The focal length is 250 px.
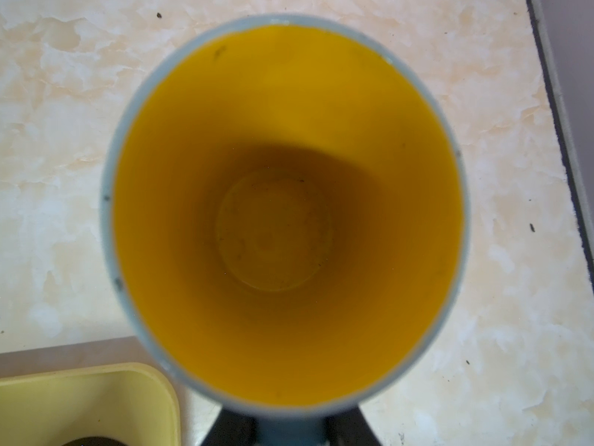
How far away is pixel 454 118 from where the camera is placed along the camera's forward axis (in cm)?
22.4

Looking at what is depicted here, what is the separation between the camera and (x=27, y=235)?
6.88 inches

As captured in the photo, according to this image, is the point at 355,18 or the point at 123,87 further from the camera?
the point at 355,18

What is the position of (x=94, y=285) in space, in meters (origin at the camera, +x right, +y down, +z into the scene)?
(-0.147, 0.042, 0.177)

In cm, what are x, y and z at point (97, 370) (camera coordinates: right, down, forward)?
(-12.8, 8.8, 15.9)

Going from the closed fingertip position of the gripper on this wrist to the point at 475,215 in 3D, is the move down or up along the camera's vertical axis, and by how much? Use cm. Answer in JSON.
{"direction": "up", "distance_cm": 5.3}

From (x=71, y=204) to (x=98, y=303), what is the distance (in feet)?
0.236

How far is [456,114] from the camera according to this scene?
22.5cm

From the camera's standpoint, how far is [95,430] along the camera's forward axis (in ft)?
0.546

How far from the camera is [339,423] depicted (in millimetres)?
59

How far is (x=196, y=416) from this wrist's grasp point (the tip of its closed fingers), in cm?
13.0

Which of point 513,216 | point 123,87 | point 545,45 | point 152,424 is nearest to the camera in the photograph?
point 152,424

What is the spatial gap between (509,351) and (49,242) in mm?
360

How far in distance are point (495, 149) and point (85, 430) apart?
0.373m

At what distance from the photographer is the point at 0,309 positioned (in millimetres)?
168

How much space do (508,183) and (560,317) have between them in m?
0.110

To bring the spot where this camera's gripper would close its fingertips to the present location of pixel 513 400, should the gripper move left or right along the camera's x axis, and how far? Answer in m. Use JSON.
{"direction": "right", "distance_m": 0.171}

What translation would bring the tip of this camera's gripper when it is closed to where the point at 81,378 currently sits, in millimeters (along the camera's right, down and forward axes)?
(-141, 51, 71)

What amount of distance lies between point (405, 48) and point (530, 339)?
254 mm

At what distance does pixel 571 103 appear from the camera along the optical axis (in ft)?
0.935

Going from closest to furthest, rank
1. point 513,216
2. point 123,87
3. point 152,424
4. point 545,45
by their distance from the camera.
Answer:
1. point 152,424
2. point 123,87
3. point 513,216
4. point 545,45

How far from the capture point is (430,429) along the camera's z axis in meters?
0.196

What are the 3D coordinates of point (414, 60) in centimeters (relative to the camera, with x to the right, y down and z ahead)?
(10.7, -13.9, 22.6)

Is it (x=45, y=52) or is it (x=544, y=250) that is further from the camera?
(x=544, y=250)

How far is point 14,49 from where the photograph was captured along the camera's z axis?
0.185 meters

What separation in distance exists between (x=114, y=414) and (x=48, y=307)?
8.3 cm

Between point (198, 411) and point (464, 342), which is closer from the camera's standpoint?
point (198, 411)
